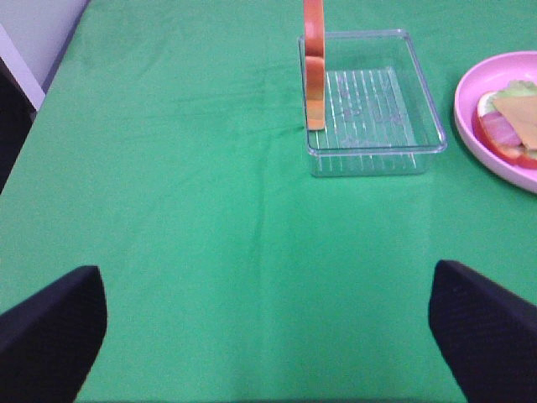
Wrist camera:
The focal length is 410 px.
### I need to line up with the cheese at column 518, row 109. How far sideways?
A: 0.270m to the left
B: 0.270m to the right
B

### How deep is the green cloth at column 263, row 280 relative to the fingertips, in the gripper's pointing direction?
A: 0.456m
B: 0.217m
B

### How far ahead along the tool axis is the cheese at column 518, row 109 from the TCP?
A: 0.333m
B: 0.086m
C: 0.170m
A

